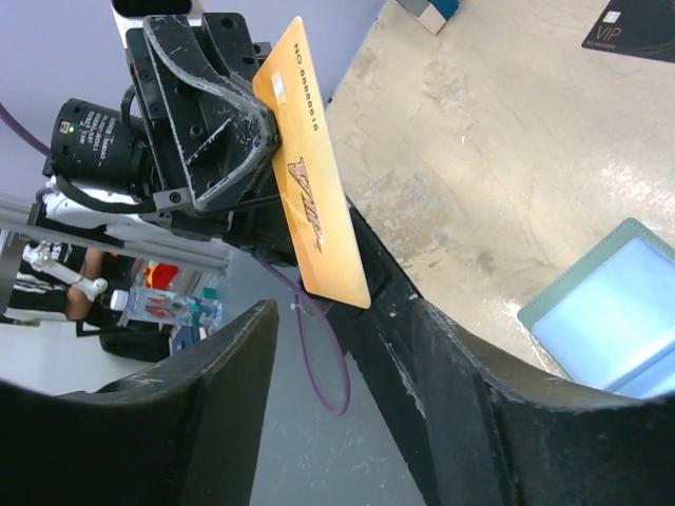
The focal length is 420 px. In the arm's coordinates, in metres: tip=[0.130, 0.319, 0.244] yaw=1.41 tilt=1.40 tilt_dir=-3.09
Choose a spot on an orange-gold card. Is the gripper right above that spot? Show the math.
Orange-gold card: at (285, 83)
Spot straight below the gripper: (593, 371)
Gap right in the picture ~ 0.025 m (measured in the arm's xy plane; from this camera angle, the point appears left of the landing spot)
Gap up in the picture ~ 0.060 m
Picture right, in the arm's axes = (cos(yaw), sin(yaw)) = (cos(1.41), sin(1.41)) = (0.160, 0.987)
Picture up, in the arm's axes = (-sin(yaw), cos(yaw)) = (-0.987, 0.160)
Move = gap right * picture right + gap up * picture up = 0.025 * (0.160, 0.987) + 0.060 * (-0.987, 0.160) = (-0.055, 0.034) m
Target = tip + move = (0.130, 0.319) + (-0.055, 0.034) = (0.075, 0.353) m
Length of the move = sqrt((-0.055)**2 + 0.034**2) = 0.065 m
Lined up (within 0.02 m)? 0.065 >= 0.02, so no
